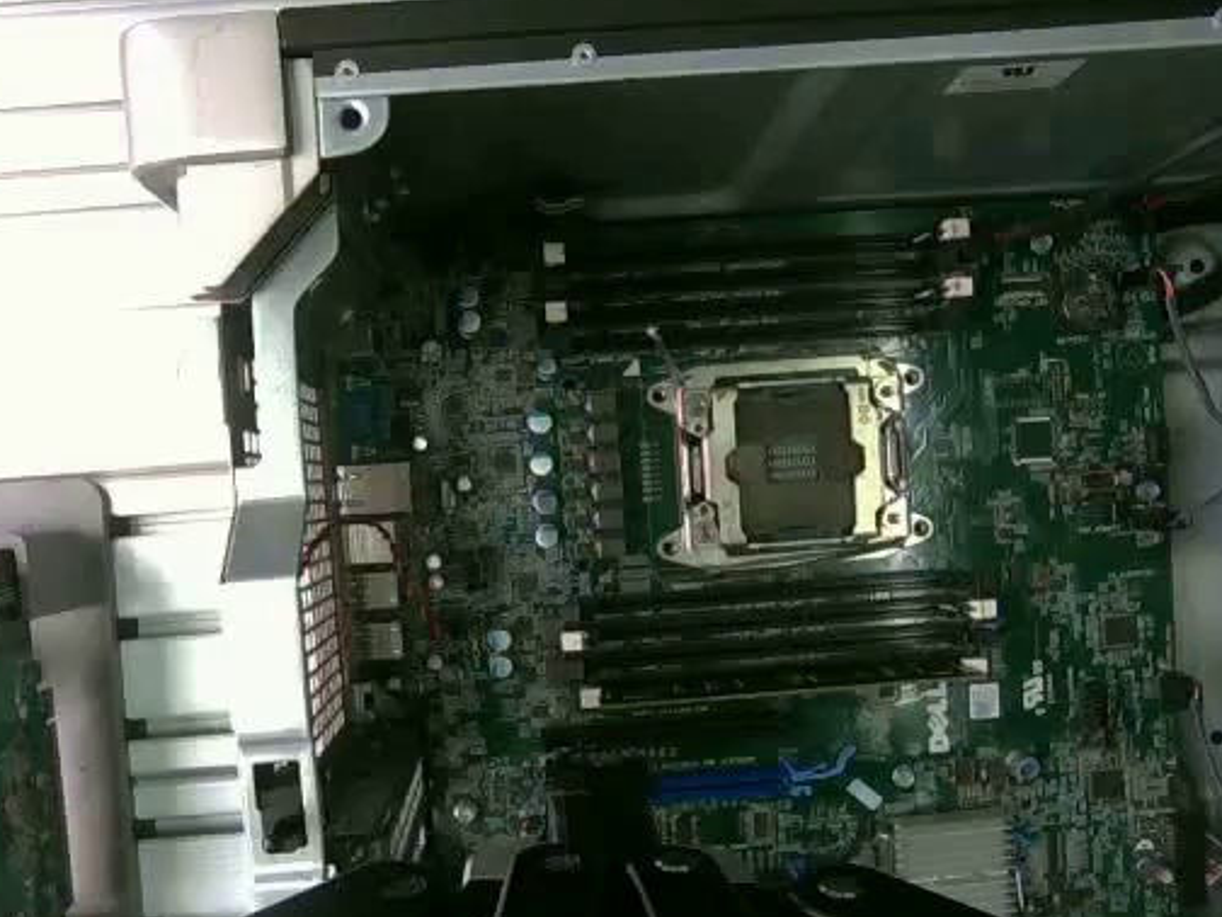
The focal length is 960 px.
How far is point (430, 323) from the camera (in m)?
0.346
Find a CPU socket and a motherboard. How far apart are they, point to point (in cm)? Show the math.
CPU socket: pixel (791, 445), depth: about 34.8 cm
Motherboard: pixel (774, 510), depth: about 34.9 cm
Gap across the image: about 2.5 cm
Depth gap = 34.9 - 34.8 = 0.1 cm
Total distance = sqrt(gap across the image^2 + depth gap^2) = sqrt(2.5^2 + 0.1^2) = 2.5 cm
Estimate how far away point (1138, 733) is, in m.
0.357
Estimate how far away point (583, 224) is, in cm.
33.7
